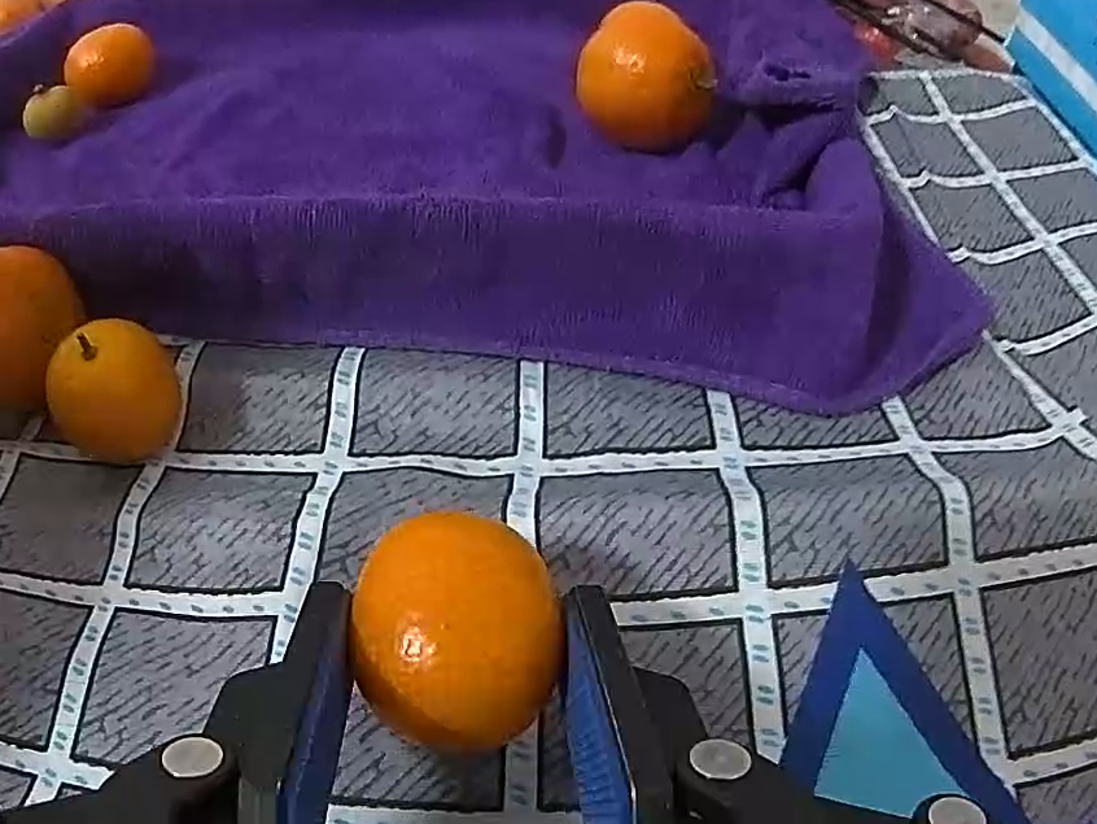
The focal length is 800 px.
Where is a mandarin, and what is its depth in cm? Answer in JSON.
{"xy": [455, 628], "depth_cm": 10.1}
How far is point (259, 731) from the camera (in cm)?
7.9
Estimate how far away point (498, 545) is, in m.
0.111
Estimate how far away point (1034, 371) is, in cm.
16.5
